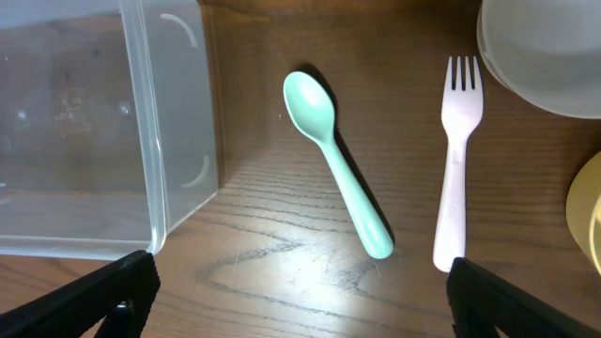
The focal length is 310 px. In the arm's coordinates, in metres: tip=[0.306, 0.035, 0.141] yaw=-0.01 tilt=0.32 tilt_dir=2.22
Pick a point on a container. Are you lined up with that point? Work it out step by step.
Container: pixel (109, 163)
Spot straight below the gripper: (335, 180)
Offset right in the picture: about -0.216 m
Offset up in the picture: about 0.001 m
Picture right, in the arm's axes = (cos(yaw), sin(yaw)) = (cos(-0.01), sin(-0.01)) = (1.000, -0.010)
Picture up, in the arm's axes = (-sin(yaw), cos(yaw)) = (0.010, 1.000)
Move = offset right * picture right + offset up * picture up = -0.216 * (1.000, -0.010) + 0.001 * (0.010, 1.000) = (-0.216, 0.003) m
Target = tip + move = (0.306, 0.035) + (-0.216, 0.003) = (0.090, 0.038) m
Length of the move = sqrt((-0.216)^2 + 0.003^2) = 0.216 m
Lined up (within 0.02 m)? 0.216 >= 0.02, so no
